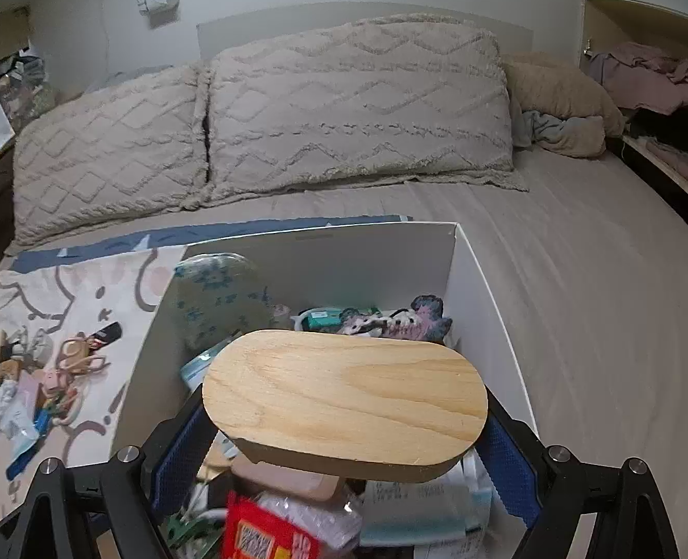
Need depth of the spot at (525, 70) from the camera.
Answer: Estimated at 63.9cm.
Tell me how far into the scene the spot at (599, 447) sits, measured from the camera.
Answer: I'd estimate 21.1cm.
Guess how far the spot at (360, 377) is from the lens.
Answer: Estimated at 9.2cm.
